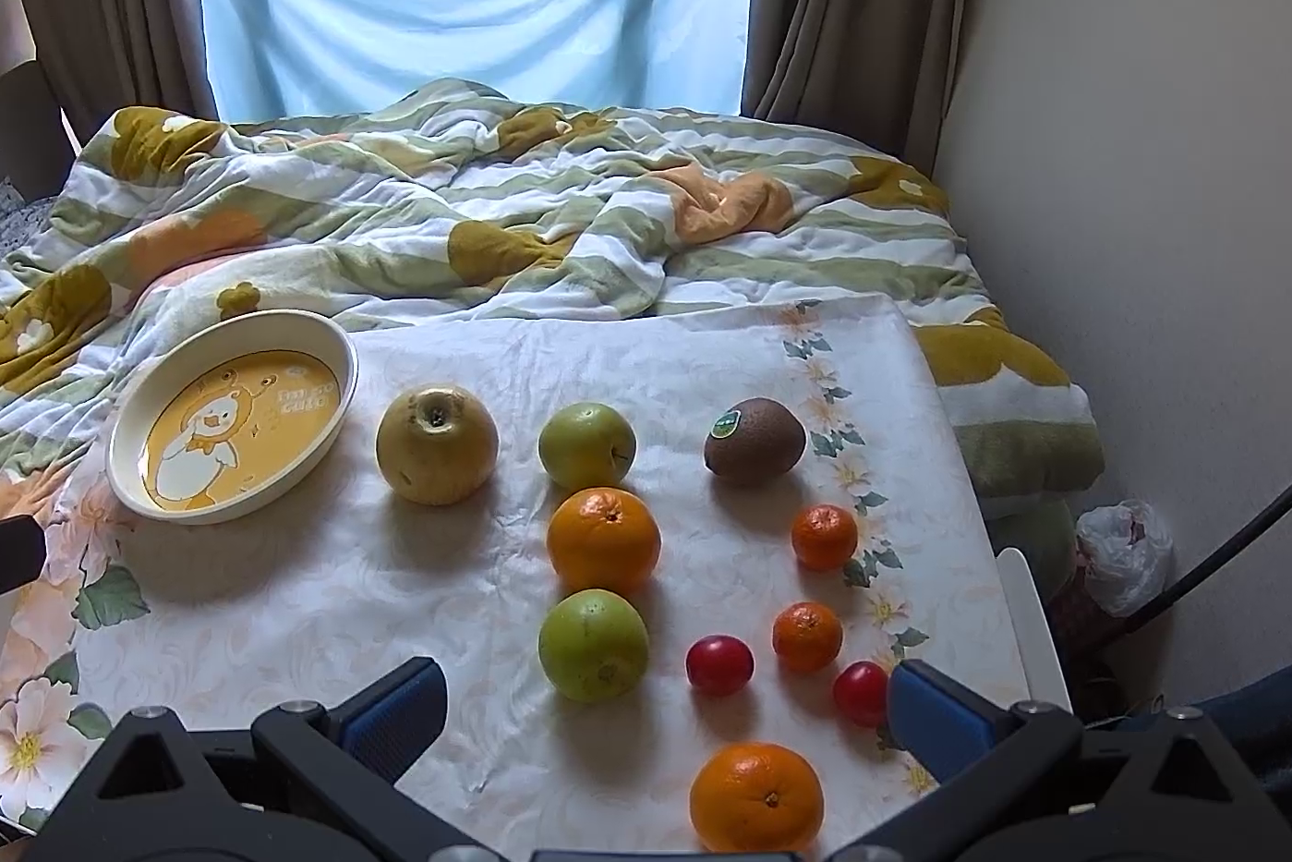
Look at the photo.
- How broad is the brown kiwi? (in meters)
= 0.058
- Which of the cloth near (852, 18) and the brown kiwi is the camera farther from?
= cloth
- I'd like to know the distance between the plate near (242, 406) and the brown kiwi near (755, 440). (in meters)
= 0.353
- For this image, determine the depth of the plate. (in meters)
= 0.419
